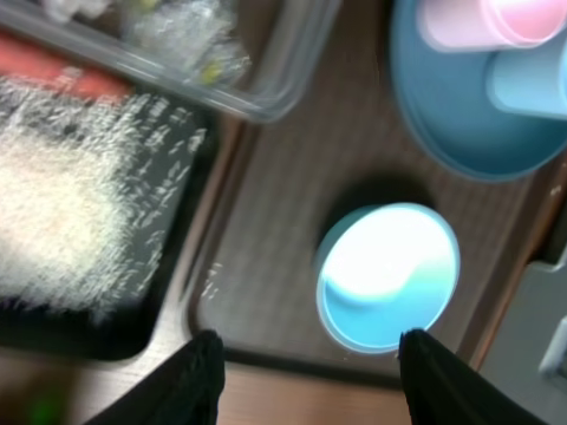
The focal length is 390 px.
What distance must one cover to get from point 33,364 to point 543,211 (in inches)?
18.49

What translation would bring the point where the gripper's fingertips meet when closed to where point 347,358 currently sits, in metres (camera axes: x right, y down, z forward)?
(0.055, 0.102, 0.258)

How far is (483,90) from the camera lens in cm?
32.4

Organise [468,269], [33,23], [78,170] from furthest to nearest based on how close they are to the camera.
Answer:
[468,269] → [78,170] → [33,23]

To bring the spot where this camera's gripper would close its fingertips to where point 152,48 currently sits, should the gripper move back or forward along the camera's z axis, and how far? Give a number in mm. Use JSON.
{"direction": "forward", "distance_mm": 94}

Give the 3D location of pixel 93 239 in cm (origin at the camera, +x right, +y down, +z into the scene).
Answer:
(-13.0, 1.8, 27.2)

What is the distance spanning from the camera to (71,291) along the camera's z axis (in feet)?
0.91

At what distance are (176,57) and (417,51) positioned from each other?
0.643 ft

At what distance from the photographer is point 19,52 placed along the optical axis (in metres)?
0.22

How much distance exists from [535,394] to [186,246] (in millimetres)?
350

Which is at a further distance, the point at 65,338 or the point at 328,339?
the point at 328,339

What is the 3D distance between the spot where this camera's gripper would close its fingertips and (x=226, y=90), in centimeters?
13.6

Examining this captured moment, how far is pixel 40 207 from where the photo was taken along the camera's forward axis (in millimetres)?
259

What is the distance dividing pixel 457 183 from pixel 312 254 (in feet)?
0.49

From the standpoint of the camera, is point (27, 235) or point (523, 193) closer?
point (27, 235)

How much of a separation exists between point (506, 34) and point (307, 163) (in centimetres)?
15.7

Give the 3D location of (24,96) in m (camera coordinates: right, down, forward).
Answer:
(-0.158, -0.071, 0.244)

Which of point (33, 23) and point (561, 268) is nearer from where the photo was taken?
point (33, 23)

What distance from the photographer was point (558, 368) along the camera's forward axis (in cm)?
33.9

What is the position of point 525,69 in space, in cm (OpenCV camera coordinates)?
(18.0, -10.7, 27.3)

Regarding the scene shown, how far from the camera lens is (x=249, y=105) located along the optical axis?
0.19 meters

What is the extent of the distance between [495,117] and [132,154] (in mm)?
300

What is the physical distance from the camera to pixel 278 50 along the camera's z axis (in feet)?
0.74

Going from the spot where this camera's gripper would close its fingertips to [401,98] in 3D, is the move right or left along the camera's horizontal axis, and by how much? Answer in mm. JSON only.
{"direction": "right", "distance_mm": 77}

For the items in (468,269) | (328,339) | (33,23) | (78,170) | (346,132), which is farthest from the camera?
(468,269)

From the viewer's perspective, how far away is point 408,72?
30.2 cm

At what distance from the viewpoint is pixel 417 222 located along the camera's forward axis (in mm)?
295
